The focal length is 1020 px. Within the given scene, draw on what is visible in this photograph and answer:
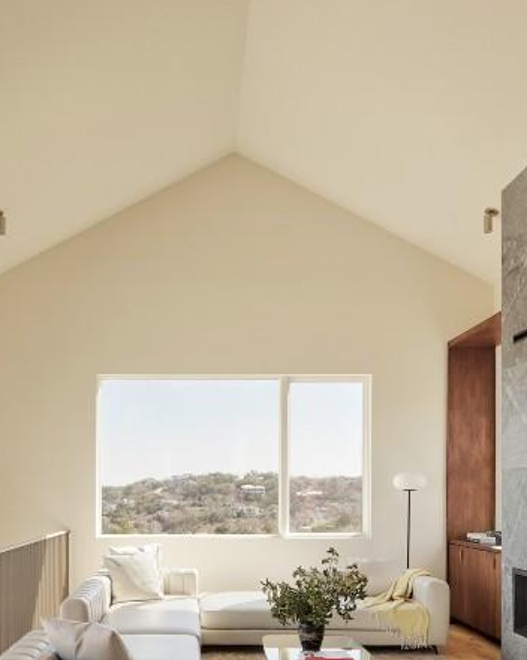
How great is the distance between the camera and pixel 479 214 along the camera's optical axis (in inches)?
303

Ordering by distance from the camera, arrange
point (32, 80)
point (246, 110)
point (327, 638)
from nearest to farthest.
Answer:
point (32, 80), point (327, 638), point (246, 110)

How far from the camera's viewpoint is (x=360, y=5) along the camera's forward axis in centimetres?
572

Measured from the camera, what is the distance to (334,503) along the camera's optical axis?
9125 millimetres

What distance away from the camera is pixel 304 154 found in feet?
27.6

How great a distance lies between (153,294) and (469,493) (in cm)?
333

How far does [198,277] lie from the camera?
9184 millimetres

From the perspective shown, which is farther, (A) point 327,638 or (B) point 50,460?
(B) point 50,460

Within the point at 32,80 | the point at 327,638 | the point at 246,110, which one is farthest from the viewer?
the point at 246,110

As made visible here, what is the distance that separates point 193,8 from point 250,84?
160cm

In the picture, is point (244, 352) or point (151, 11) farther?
point (244, 352)

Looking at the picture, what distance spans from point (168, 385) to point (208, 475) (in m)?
0.88

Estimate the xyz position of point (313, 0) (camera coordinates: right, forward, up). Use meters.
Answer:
(0.30, 5.99, 1.94)

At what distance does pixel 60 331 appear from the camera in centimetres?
913

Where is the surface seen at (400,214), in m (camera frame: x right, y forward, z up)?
(1.17, 8.60, 0.98)

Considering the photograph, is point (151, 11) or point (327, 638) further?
point (327, 638)

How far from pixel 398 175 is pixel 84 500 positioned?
3.92 m

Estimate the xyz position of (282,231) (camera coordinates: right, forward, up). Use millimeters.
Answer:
(171, 9204, 895)

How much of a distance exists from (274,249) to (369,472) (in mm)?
2177

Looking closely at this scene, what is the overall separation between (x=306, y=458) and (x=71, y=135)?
12.2 ft

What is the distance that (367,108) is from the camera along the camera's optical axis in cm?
694

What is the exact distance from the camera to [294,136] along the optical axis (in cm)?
818

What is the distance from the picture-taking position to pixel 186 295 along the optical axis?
918 centimetres
